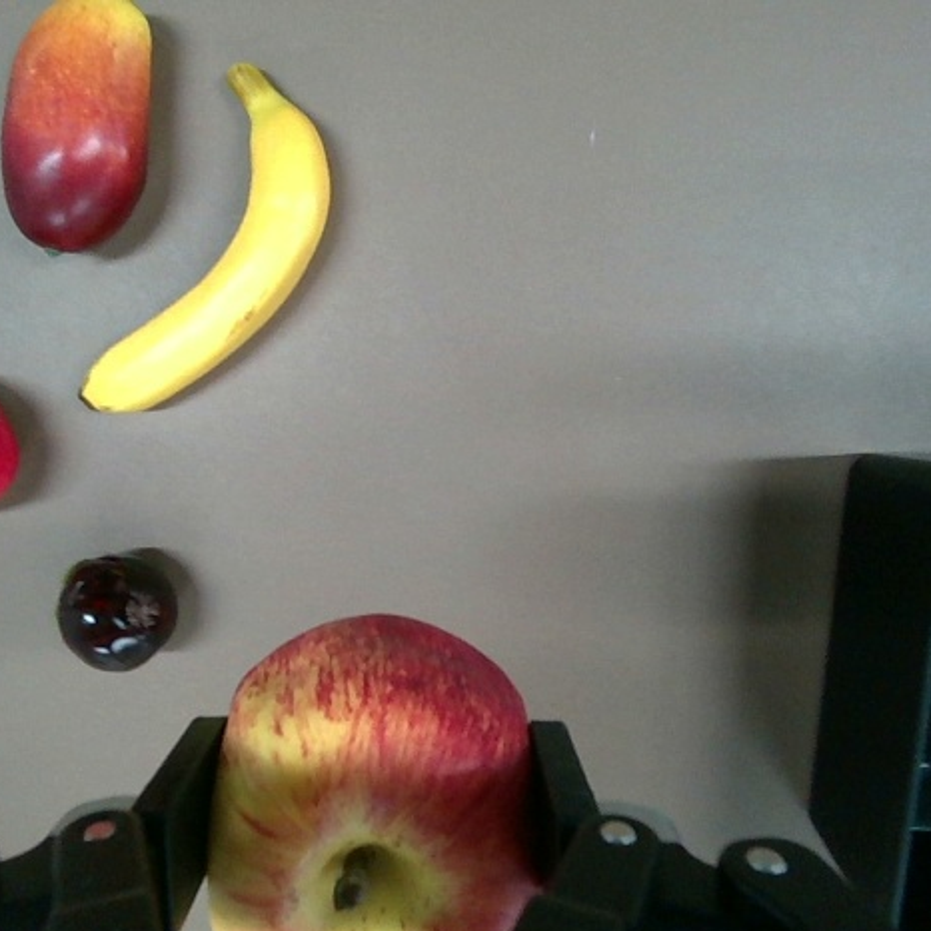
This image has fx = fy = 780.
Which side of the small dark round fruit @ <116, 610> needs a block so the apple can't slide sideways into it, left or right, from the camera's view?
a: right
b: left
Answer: a
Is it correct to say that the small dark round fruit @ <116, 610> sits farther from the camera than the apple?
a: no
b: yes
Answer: b
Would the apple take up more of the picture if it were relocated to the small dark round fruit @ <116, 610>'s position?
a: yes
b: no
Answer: b
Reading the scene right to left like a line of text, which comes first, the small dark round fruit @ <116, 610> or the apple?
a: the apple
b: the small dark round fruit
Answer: a
